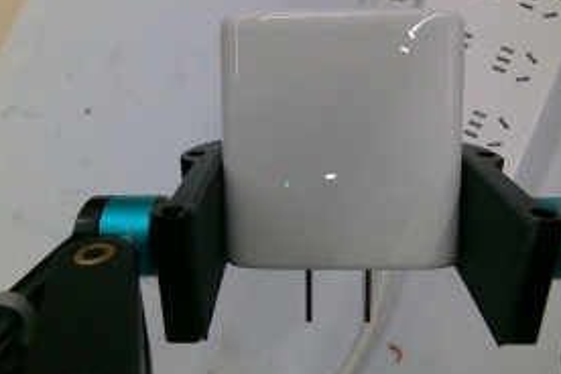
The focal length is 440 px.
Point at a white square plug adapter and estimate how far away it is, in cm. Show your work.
Location: (342, 78)
Edge pixels: (342, 11), (342, 267)
Apparent size = 267 - 11 = 256 px
Real size ≈ 5.4 cm
Distance = focal length * real size / apparent size = 440 * 5.4 / 256 = 9.3 cm
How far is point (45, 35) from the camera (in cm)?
33.5
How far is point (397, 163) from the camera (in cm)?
9.2
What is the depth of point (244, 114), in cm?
9.3
